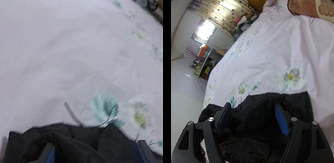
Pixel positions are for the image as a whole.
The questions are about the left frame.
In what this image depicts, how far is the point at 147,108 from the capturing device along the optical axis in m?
0.481

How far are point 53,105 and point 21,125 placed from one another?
7.5 centimetres

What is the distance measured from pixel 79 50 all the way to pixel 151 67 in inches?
13.69

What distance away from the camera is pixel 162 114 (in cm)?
51.1

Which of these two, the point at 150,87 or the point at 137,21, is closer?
the point at 150,87

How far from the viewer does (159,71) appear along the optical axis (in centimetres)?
67.1

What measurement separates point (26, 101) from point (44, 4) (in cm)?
26.8

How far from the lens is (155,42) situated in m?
0.843

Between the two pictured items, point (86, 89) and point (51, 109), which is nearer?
point (51, 109)

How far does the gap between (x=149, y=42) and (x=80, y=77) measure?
20.95 inches

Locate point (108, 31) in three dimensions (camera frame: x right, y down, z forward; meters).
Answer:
(0.086, -0.162, 0.562)

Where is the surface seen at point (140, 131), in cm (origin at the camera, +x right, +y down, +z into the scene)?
(14.4, 12.1, 41.4)

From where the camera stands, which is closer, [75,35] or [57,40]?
[57,40]

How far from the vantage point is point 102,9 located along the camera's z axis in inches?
24.52

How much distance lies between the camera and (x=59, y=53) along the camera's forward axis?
358 mm

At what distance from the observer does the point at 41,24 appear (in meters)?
0.363

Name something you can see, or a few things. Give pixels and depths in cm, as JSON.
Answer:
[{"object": "pink floral sheet", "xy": [8, 48], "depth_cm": 27.8}]

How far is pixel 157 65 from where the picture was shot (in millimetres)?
684
